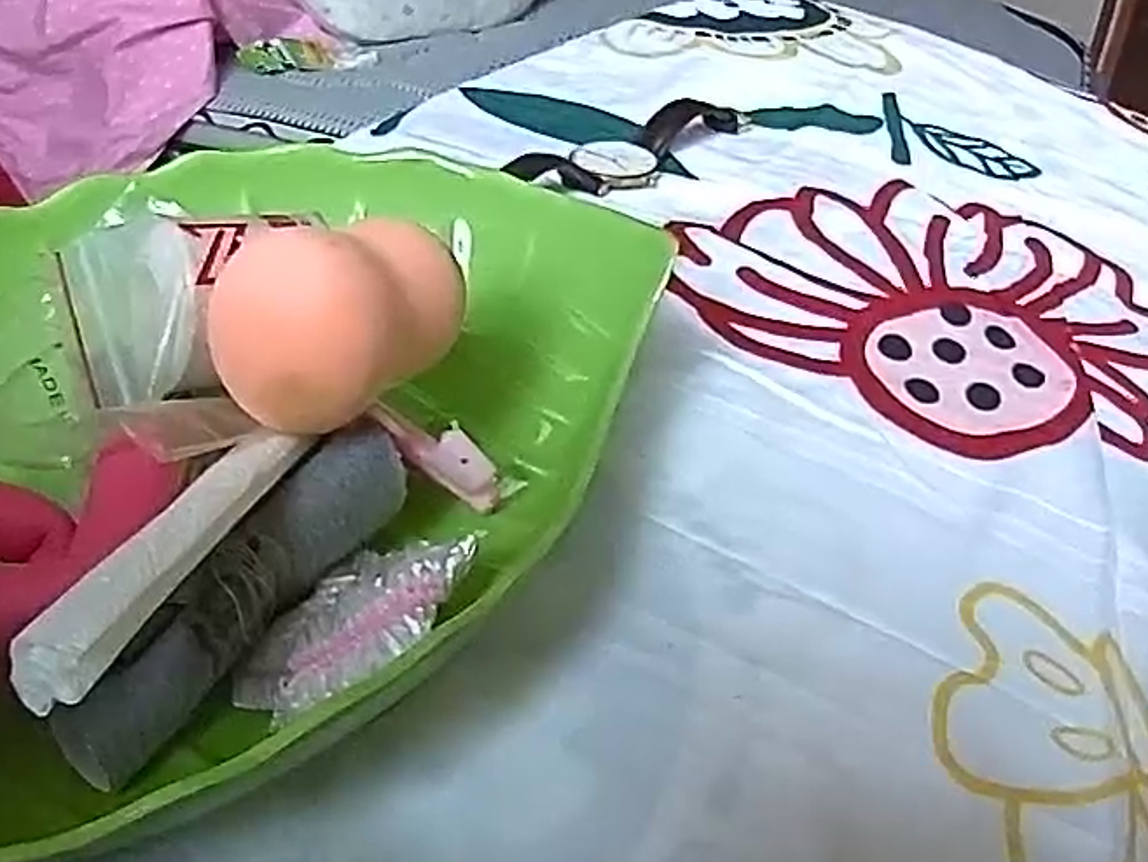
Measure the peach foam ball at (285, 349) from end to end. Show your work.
True size ≈ 3.7 cm
Endpoints: (240, 406), (366, 248)
Size in pixels = √((366 - 240)² + (406 - 248)²) = 202 px
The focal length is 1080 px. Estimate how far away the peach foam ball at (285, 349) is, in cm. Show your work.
Depth = focal length × true size / size in pixels = 1080 × 3.7 / 202 = 19.8 cm
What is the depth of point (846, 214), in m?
0.347
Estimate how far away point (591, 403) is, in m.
0.229
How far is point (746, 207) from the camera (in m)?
0.347
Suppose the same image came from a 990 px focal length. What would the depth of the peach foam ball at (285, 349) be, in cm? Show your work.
Depth = focal length × true size / size in pixels = 990 × 3.7 / 202 = 18.1 cm
